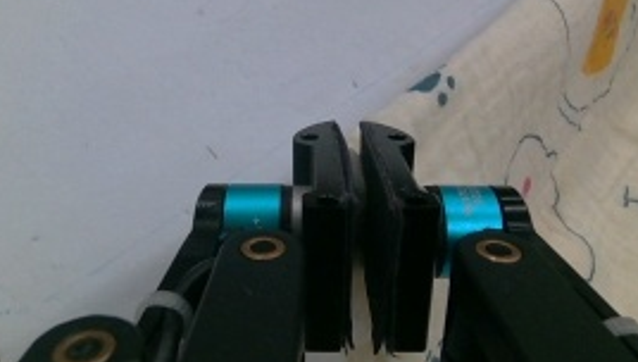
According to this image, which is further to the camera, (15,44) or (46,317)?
(15,44)

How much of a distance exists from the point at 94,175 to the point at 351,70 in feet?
0.35

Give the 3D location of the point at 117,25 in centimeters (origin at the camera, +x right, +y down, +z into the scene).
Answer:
(-8.0, -6.2, 19.8)

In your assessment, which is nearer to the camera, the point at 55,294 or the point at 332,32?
the point at 55,294

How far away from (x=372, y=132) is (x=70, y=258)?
0.10 m

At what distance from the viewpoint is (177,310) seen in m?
0.07

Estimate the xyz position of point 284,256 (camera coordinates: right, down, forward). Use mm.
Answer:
(-5, 10, 70)

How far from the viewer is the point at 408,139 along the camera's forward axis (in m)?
0.10

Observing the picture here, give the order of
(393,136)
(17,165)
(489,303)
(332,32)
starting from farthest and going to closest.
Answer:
(332,32) > (17,165) > (393,136) > (489,303)

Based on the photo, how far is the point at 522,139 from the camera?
0.586ft

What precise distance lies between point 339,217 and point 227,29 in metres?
0.15

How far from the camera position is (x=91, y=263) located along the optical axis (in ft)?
0.48

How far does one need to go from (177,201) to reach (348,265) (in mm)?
93

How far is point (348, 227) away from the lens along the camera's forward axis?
3.20 inches

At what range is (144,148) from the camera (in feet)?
0.56

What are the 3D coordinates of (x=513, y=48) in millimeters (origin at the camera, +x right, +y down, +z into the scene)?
(65, -45, 174)

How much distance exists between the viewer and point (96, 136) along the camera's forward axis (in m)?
0.17

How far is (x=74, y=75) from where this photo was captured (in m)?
0.18

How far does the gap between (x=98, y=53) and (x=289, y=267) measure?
0.15m

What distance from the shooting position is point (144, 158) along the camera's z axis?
16.8 cm

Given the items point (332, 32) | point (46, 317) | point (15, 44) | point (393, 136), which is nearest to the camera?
point (393, 136)
